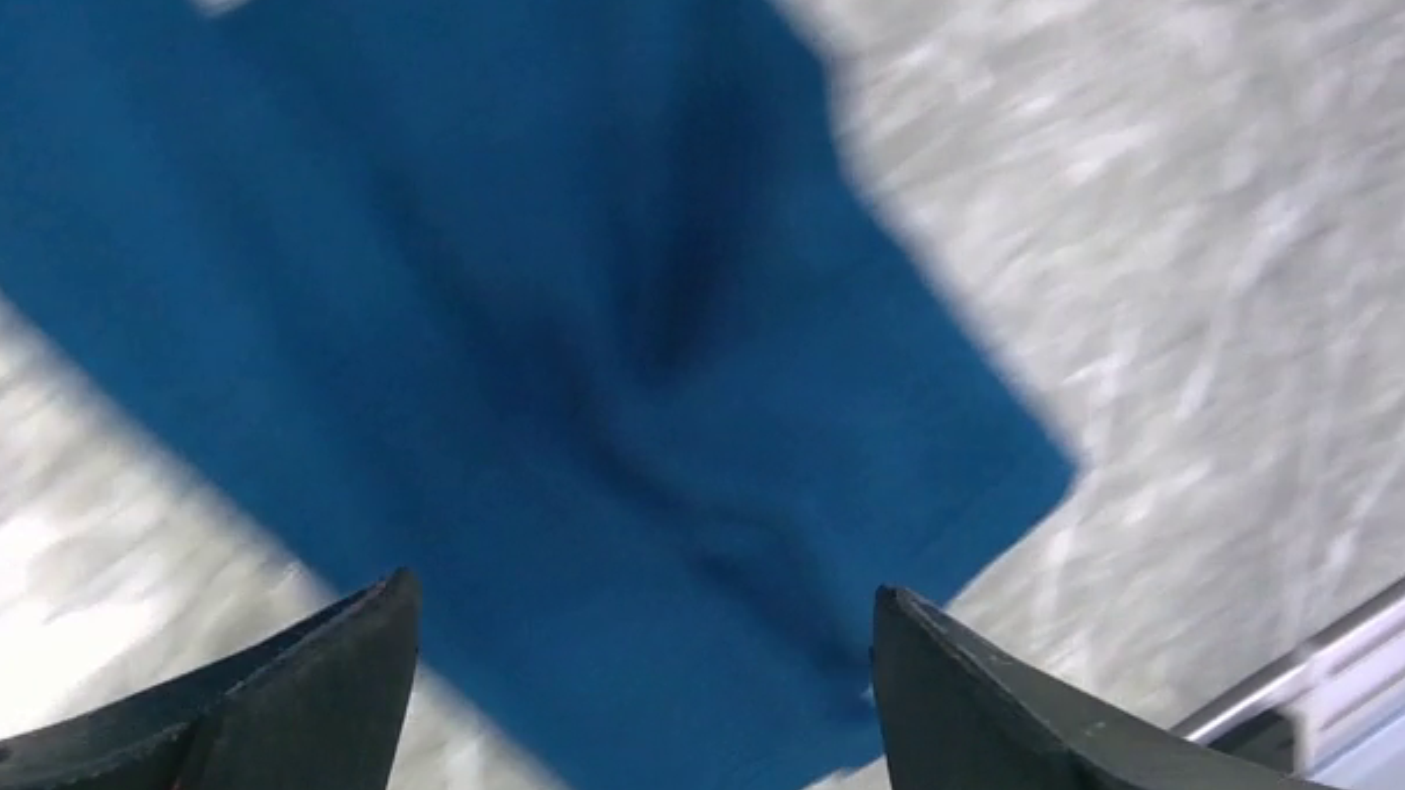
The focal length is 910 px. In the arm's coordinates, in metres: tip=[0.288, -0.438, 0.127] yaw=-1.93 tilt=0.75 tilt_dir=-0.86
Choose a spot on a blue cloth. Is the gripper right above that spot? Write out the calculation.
Blue cloth: pixel (474, 245)
Going straight down, the gripper lands at: (500, 472)
Gap right in the picture ≈ -0.005 m
Gap up in the picture ≈ 0.058 m
Picture right, in the arm's axes = (cos(yaw), sin(yaw)) = (cos(-1.93), sin(-1.93)) = (-0.352, -0.936)
Picture up, in the arm's axes = (-sin(yaw), cos(yaw)) = (0.936, -0.352)
Move = gap right * picture right + gap up * picture up = -0.005 * (-0.352, -0.936) + 0.058 * (0.936, -0.352) = (0.056, -0.016) m
Target = tip + move = (0.288, -0.438) + (0.056, -0.016) = (0.344, -0.454) m
Distance to move = sqrt(0.056^2 + (-0.016)^2) = 0.058 m
Lined up (within 0.02 m)? 0.058 >= 0.02, so no
